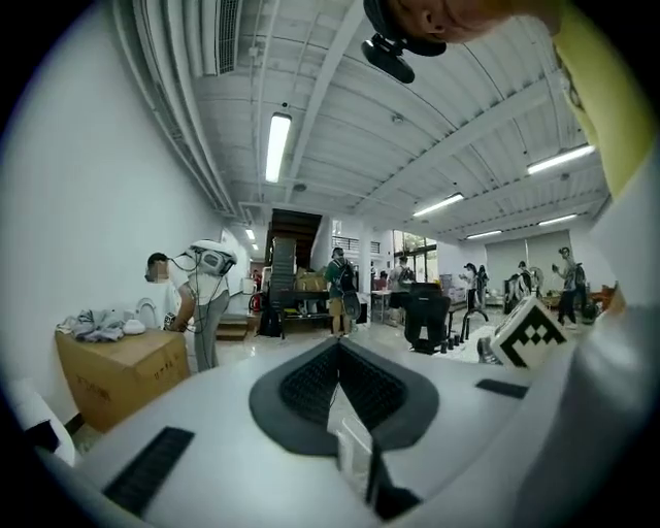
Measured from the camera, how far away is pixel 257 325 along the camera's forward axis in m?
2.706

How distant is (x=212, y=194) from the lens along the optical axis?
2383 mm

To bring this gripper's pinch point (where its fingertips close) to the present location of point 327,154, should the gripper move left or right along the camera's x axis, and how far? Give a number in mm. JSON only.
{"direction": "left", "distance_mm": 103}

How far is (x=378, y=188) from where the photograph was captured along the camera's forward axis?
2829 mm

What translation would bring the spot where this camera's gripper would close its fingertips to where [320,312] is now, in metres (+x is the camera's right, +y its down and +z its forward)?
(-0.306, 1.037, 3.191)

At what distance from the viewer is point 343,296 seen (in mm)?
2299

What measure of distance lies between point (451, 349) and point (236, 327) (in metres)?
3.094

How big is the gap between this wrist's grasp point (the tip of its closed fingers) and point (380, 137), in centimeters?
237.2

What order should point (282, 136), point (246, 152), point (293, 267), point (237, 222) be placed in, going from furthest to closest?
point (237, 222), point (293, 267), point (246, 152), point (282, 136)

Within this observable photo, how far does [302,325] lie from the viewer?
3128mm

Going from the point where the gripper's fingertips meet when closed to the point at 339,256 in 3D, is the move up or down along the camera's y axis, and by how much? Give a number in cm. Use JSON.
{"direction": "up", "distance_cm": 16.7}

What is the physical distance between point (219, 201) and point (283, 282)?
2207 mm

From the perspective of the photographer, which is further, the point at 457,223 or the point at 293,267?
the point at 457,223

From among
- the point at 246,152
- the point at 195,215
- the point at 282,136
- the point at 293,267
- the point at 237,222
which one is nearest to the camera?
the point at 282,136

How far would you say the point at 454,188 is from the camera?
8.137 feet

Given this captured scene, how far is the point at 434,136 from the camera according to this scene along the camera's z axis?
147.5 centimetres

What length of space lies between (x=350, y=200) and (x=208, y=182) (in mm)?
2789

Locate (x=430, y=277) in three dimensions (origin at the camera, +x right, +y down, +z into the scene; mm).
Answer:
(3265, 498, 4762)

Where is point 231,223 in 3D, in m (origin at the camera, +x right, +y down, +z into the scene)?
(-2.926, -1.146, 3.915)

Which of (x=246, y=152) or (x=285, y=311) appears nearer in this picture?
(x=246, y=152)

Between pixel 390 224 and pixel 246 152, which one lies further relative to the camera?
pixel 390 224

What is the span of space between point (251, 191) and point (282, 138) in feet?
6.454

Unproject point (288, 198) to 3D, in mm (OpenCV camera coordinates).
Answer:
(-944, -1342, 3015)

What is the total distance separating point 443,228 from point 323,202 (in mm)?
3996

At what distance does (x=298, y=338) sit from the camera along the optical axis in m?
2.590

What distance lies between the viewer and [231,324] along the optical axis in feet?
7.967

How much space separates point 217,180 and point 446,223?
5.709m
